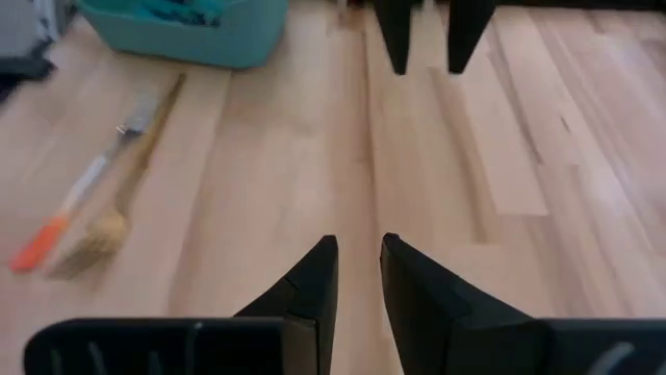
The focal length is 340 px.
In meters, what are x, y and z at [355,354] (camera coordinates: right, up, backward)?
(0.015, -0.099, -0.202)

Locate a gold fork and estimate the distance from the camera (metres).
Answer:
(130, 180), 0.265 metres

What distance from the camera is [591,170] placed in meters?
0.286

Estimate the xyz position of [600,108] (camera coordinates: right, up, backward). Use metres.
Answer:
(0.264, 0.079, -0.328)

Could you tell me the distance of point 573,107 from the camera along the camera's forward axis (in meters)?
0.327

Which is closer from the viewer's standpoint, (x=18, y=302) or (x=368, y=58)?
(x=18, y=302)

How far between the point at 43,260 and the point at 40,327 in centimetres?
4.6

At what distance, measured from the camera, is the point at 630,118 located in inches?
12.66

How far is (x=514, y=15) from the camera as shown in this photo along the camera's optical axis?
41.6 cm

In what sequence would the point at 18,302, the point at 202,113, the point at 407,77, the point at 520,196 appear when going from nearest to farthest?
the point at 18,302 → the point at 520,196 → the point at 202,113 → the point at 407,77

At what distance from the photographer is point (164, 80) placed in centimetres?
32.9

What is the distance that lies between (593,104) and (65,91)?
0.512 meters

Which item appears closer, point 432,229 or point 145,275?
point 145,275

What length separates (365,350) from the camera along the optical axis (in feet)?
0.668

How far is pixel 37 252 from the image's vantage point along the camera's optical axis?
229 mm

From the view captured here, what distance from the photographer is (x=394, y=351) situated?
0.204 meters

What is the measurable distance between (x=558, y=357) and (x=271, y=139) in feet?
0.896
